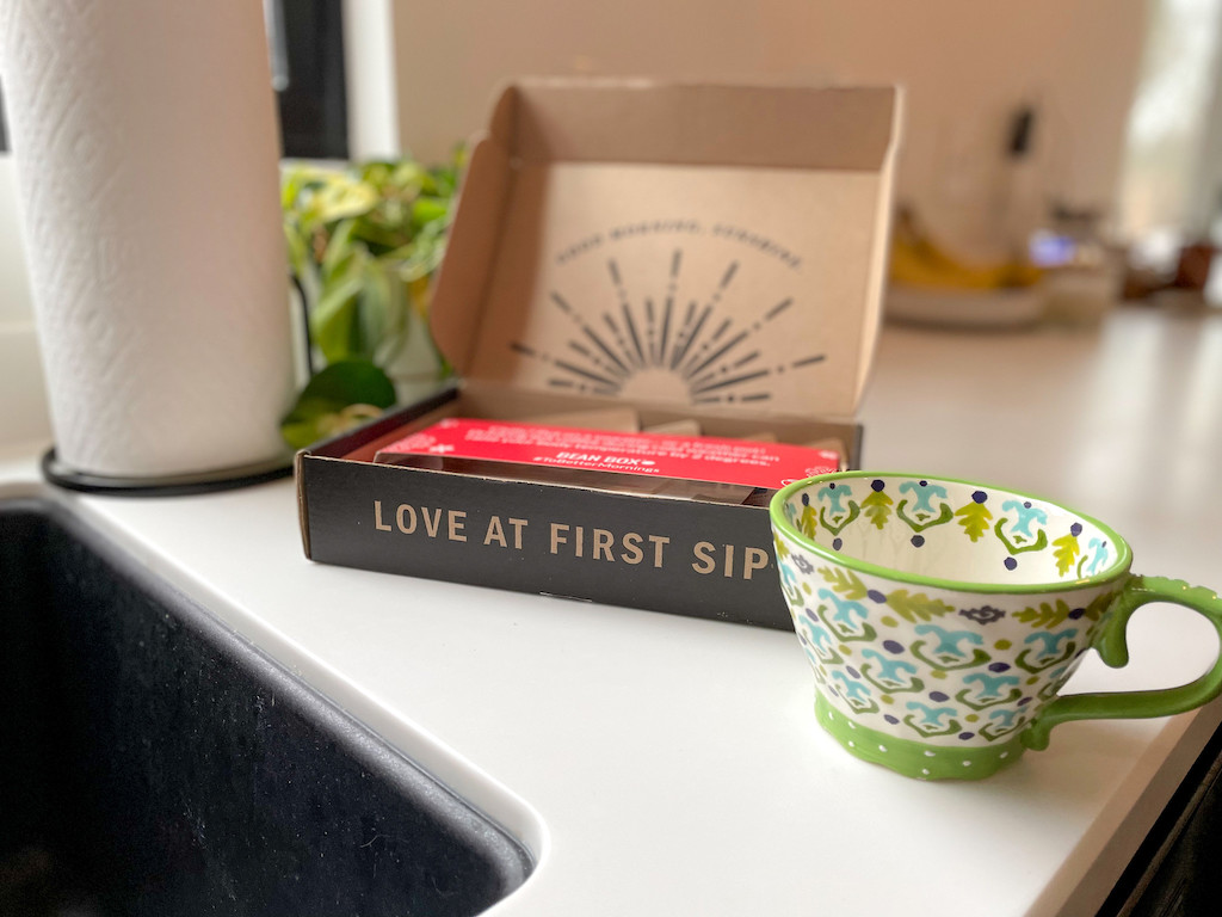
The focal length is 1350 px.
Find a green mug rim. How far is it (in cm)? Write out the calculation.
Location: (937, 580)
Edge pixels: (769, 512), (1128, 566)
Size in the image = sqrt((1128 - 769)**2 + (566 - 512)**2) = 363 px
Actual size ~ 12.0 cm
Depth = focal length * actual size / size in the image = 1350 * 12.0 / 363 = 44.6 cm
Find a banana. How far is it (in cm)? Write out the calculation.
Location: (946, 265)
Edge pixels: (892, 247), (1030, 285)
Size in the image = sqrt((1030 - 892)**2 + (285 - 247)**2) = 143 px
Actual size ~ 15.2 cm
Depth = focal length * actual size / size in the image = 1350 * 15.2 / 143 = 143.5 cm
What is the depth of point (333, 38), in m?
0.991
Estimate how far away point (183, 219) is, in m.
0.640
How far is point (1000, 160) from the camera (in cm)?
184.1
